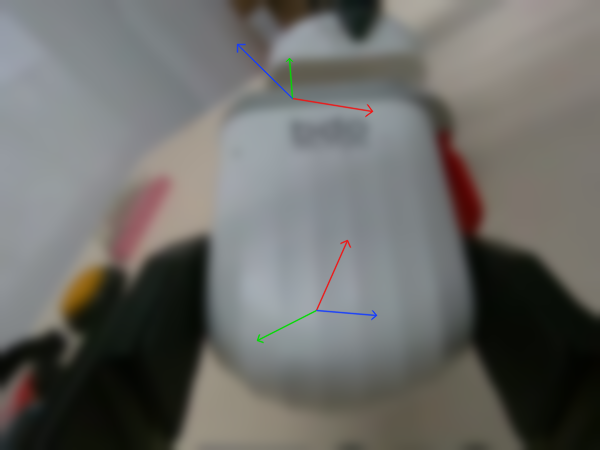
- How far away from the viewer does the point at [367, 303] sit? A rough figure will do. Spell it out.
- Seventy-two millimetres.
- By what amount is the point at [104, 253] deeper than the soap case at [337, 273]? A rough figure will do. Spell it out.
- Five hundred eleven millimetres.
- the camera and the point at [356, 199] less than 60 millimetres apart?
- No.
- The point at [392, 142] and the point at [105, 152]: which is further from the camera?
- The point at [105, 152].
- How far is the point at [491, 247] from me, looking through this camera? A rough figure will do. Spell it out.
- Seventy-nine millimetres.
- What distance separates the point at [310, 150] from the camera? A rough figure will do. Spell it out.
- Ninety-two millimetres.
